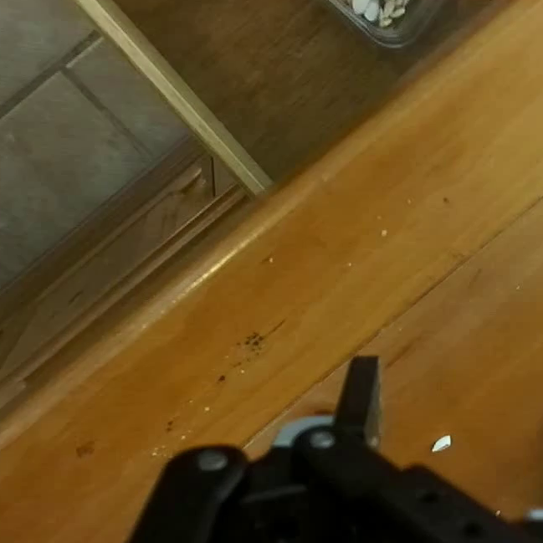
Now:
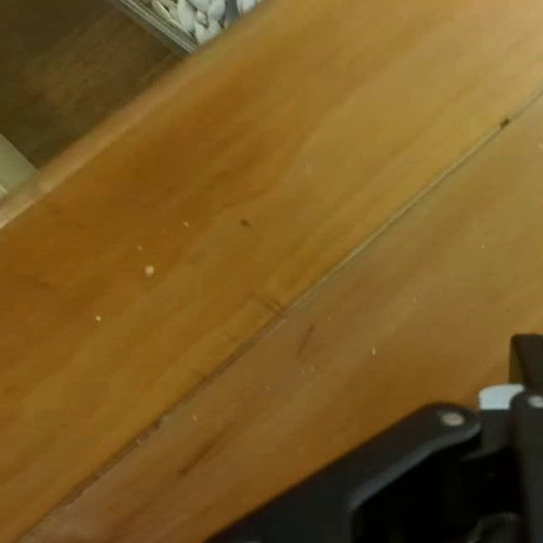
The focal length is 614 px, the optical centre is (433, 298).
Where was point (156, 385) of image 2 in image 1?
[380, 308]
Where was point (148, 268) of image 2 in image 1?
[383, 232]
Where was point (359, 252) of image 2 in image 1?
[516, 219]
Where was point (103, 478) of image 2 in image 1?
[343, 367]
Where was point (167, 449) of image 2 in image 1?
[382, 350]
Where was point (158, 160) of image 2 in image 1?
[395, 158]
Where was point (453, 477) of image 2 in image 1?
on the gripper
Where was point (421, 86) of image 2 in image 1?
out of view
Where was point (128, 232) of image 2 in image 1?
[373, 207]
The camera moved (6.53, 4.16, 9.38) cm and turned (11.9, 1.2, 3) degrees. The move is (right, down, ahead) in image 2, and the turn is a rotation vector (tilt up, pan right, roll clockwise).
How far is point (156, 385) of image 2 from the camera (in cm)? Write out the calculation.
Same point in image 1: (380, 308)
Lens distortion: small
With the camera's turn undone = (380, 308) rotated by (-11.9, -1.2, -3) degrees = (369, 441)
Parallax in x = 369 - 156 = 213 px
Pixels from centre = 369 - 433 = -64 px
Depth = (focal length * move right - pixels from centre * move ahead) / parallax = (614 * 6.53 - (-64) * 9.38) / 213 = (4009.42 - (-600.32)) / 213 = 4609.74 / 213 = 21.6 cm
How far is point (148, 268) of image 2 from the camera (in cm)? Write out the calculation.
Same point in image 1: (383, 232)
Lens distortion: small
With the camera's turn undone = (383, 232) rotated by (-11.9, -1.2, -3) degrees = (370, 363)
Parallax in x = 370 - 148 = 222 px
Pixels from centre = 370 - 433 = -63 px
Depth = (focal length * move right - pixels from centre * move ahead) / parallax = (614 * 6.53 - (-63) * 9.38) / 222 = (4009.42 - (-590.94)) / 222 = 4600.36 / 222 = 20.7 cm
